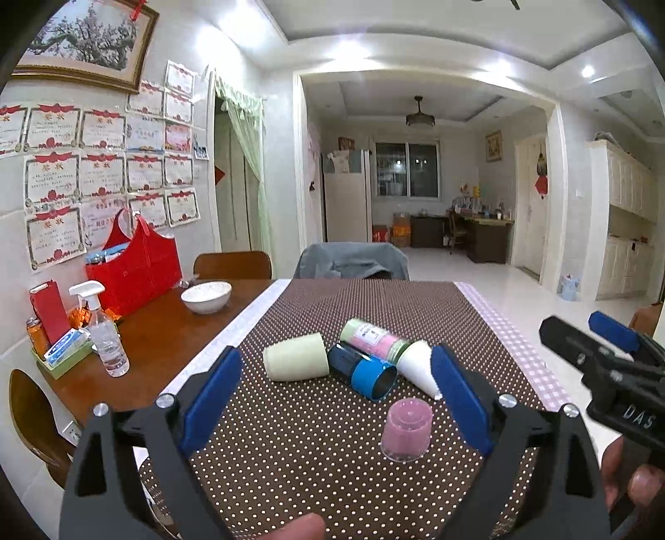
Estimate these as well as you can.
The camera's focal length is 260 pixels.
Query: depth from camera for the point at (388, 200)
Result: 492.6 centimeters
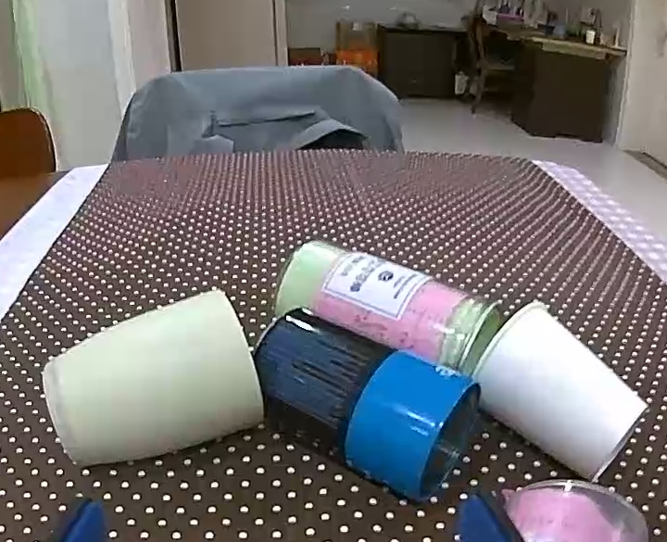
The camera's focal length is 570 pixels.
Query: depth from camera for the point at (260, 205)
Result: 60.9 centimeters
